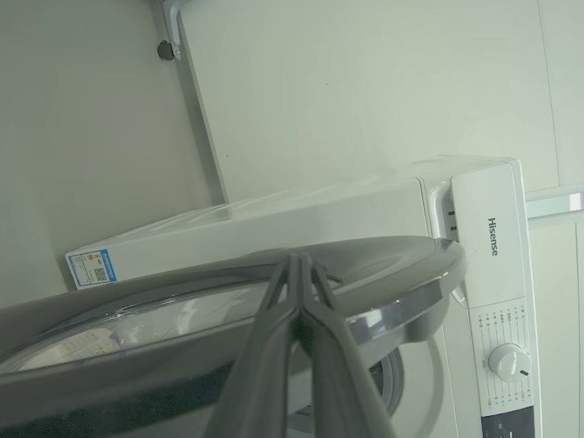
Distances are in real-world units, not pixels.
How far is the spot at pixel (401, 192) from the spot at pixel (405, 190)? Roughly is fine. About 7 mm
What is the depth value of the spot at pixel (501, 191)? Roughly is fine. About 428 mm
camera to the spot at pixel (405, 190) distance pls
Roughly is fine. About 428 mm
